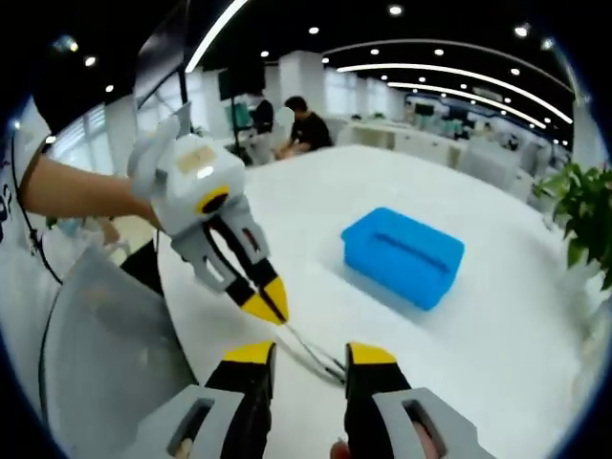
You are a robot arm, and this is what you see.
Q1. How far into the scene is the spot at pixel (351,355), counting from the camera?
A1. 0.091 meters.

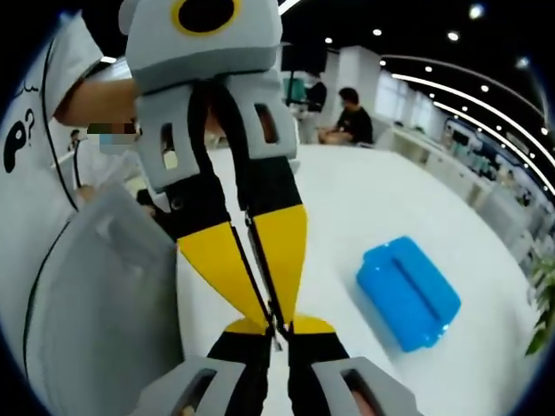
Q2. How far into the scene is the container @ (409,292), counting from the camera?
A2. 0.235 meters.

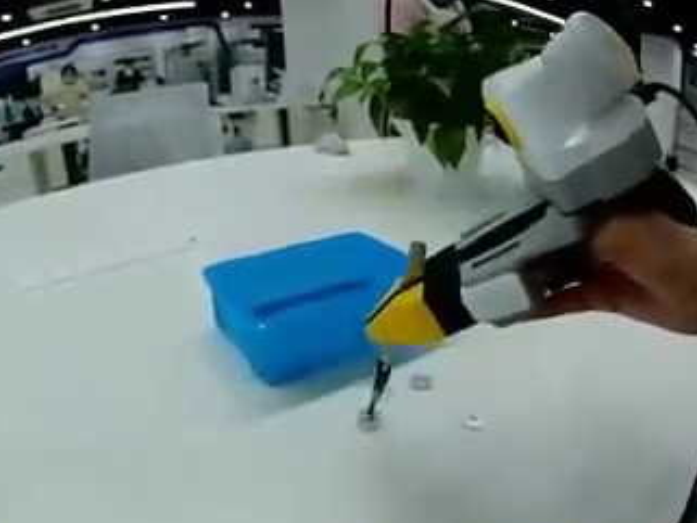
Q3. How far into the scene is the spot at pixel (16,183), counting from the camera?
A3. 1.996 meters.

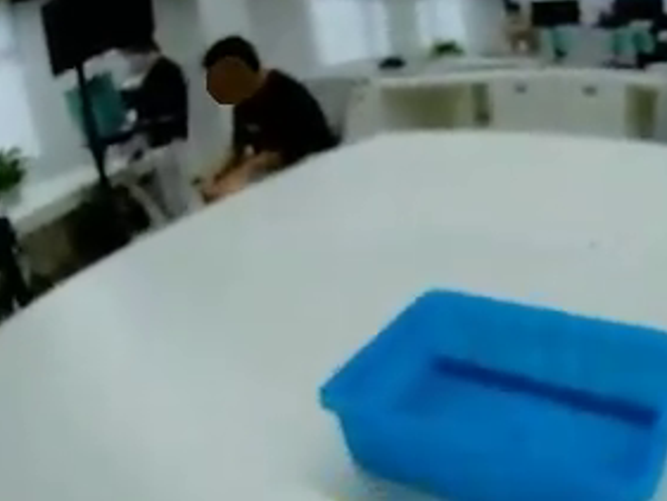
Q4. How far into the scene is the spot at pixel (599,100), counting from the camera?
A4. 2.184 meters.

